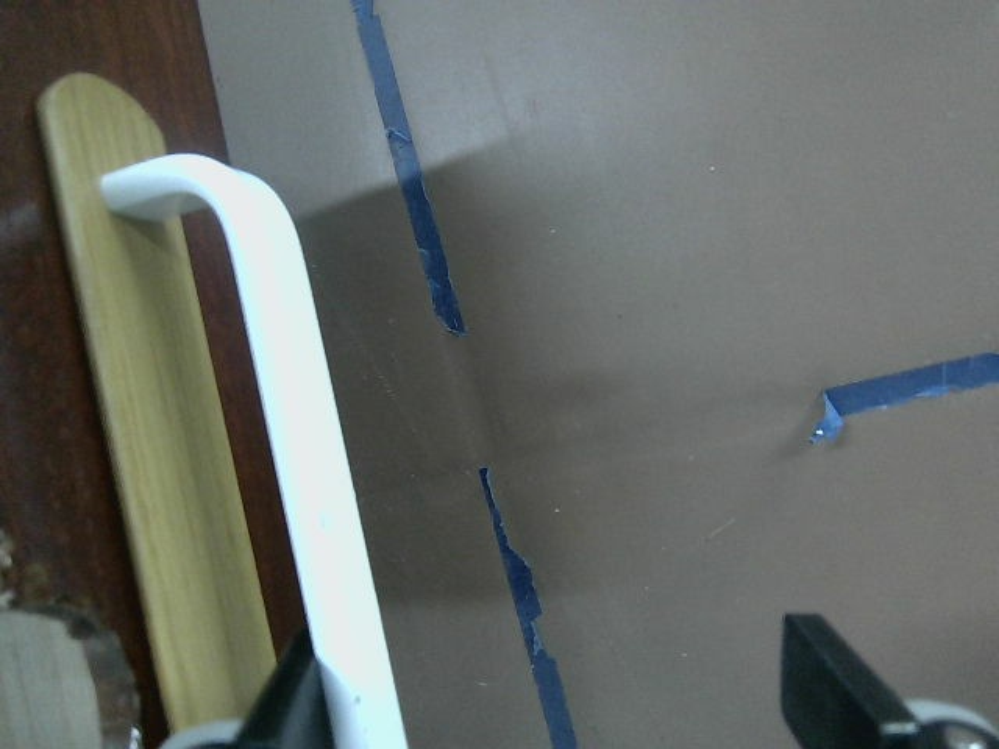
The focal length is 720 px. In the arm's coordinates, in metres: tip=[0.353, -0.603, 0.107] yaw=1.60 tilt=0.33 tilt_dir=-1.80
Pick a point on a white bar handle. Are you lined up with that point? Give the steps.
White bar handle: pixel (161, 188)
Going straight down, the gripper lands at: (631, 532)
Error right in the picture ≈ -0.072 m
Error up in the picture ≈ 0.098 m
Picture right, in the arm's axes = (cos(yaw), sin(yaw)) = (cos(1.60), sin(1.60)) = (-0.029, 1.000)
Picture up, in the arm's axes = (-sin(yaw), cos(yaw)) = (-1.000, -0.029)
Move = error right * picture right + error up * picture up = -0.072 * (-0.029, 1.000) + 0.098 * (-1.000, -0.029) = (-0.096, -0.075) m
Target = tip + move = (0.353, -0.603) + (-0.096, -0.075) = (0.257, -0.678) m
Distance to move = sqrt((-0.096)^2 + (-0.075)^2) = 0.122 m
Lined up (within 0.02 m)? 0.122 >= 0.02, so no
